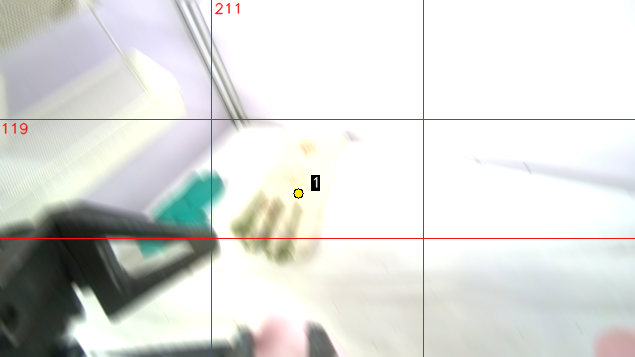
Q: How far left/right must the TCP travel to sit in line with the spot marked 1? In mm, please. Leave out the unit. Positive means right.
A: +27
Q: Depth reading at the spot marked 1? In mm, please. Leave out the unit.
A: 407
